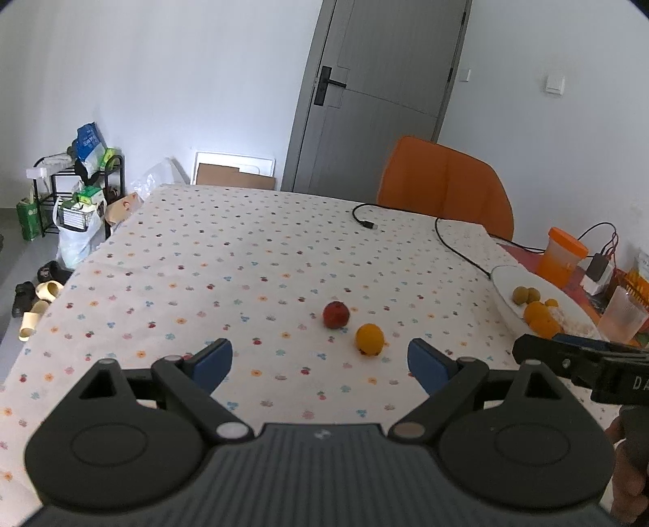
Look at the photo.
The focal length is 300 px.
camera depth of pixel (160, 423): 0.056 metres
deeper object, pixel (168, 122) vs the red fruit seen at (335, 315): pixel (168, 122)
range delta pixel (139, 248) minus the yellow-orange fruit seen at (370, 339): 0.058 metres
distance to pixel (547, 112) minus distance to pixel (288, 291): 0.553 metres
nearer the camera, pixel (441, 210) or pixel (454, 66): pixel (441, 210)
